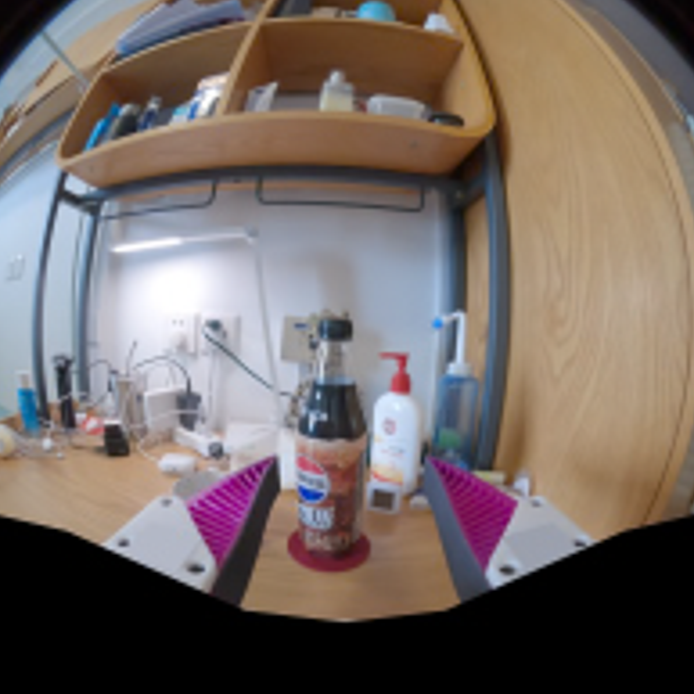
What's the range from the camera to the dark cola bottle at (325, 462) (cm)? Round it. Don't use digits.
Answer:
twenty-four centimetres
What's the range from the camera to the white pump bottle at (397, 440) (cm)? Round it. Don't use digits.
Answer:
forty-one centimetres
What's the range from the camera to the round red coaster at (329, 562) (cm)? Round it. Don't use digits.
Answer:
twenty-seven centimetres
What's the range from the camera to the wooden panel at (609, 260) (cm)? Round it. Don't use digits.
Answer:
twenty-two centimetres
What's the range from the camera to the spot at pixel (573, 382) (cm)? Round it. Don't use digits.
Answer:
thirty centimetres
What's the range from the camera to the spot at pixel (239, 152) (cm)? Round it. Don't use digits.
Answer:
forty-three centimetres
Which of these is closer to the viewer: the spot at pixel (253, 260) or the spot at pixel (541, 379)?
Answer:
the spot at pixel (541, 379)
